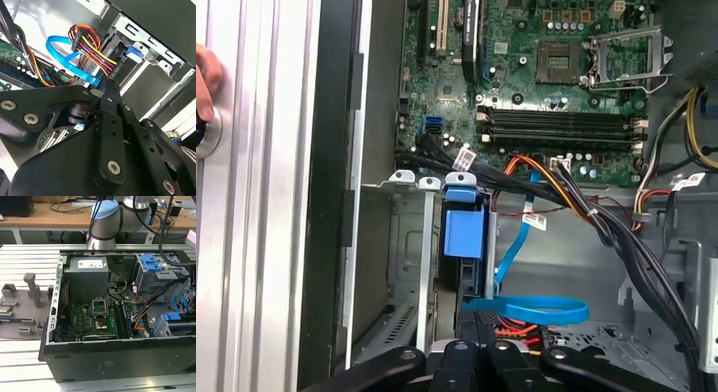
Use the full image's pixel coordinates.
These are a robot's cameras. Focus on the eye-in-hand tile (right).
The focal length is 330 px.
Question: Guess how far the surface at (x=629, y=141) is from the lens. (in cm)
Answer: Around 28.4 centimetres.

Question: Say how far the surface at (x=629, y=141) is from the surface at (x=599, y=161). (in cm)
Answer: ~3.4 centimetres

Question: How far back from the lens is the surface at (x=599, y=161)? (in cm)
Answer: 31.1 centimetres, roughly.

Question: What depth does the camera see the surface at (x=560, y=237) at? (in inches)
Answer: Its depth is about 13.2 inches.

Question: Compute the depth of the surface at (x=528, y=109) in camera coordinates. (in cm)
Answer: About 32.2 centimetres.

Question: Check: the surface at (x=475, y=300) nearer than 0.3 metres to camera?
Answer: yes

